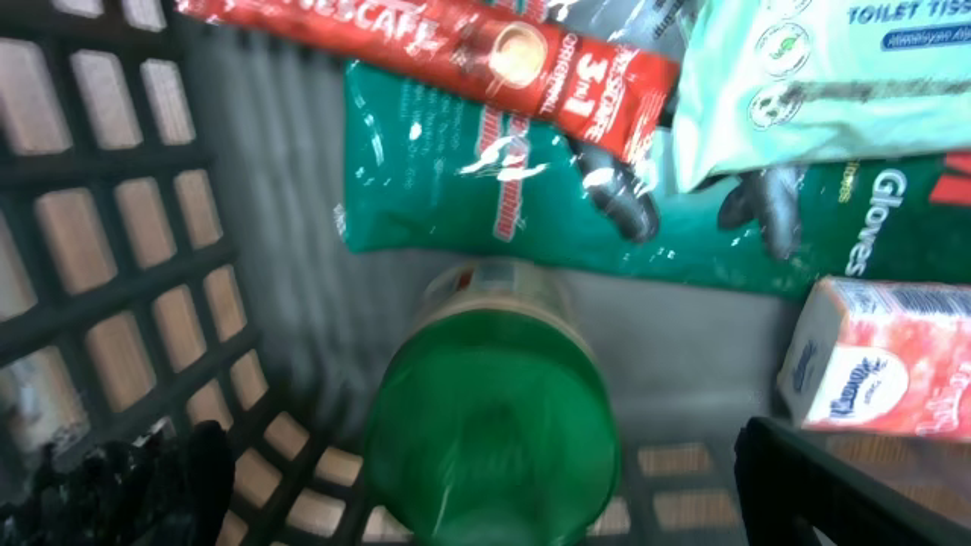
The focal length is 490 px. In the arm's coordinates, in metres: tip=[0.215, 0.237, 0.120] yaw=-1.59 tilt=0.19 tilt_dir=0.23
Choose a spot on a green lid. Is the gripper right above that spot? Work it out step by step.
Green lid: pixel (493, 446)
Where the gripper would land: (487, 390)
Gap right in the image ≈ 0.001 m
Gap up in the image ≈ -0.015 m
Image right, in the arm's axes = (cos(yaw), sin(yaw)) = (cos(-1.59), sin(-1.59)) = (-0.019, -1.000)
Image up, in the arm's axes = (-sin(yaw), cos(yaw)) = (1.000, -0.019)
Move = gap right × image right + gap up × image up = 0.001 × (-0.019, -1.000) + (-0.015) × (1.000, -0.019) = (-0.015, -0.001) m
New position = tip + move = (0.215, 0.237) + (-0.015, -0.001) = (0.200, 0.236) m
Length of the move = √((-0.015)² + (-0.001)²) = 0.015 m
Lined up (within 0.02 m)? 0.015 < 0.02, so yes
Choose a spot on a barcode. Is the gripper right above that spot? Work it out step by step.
Barcode: pixel (921, 301)
Where the gripper would land: (487, 390)
Gap right in the image ≈ 0.140 m
Gap up in the image ≈ 0.008 m
Image right, in the arm's axes = (cos(yaw), sin(yaw)) = (cos(-1.59), sin(-1.59)) = (-0.019, -1.000)
Image up, in the arm's axes = (-sin(yaw), cos(yaw)) = (1.000, -0.019)
Move = gap right × image right + gap up × image up = 0.140 × (-0.019, -1.000) + 0.008 × (1.000, -0.019) = (0.005, -0.140) m
New position = tip + move = (0.215, 0.237) + (0.005, -0.140) = (0.220, 0.097) m
Length of the move = √(0.005² + (-0.140)²) = 0.140 m
Lined up (within 0.02 m)? 0.140 ≥ 0.02, so no
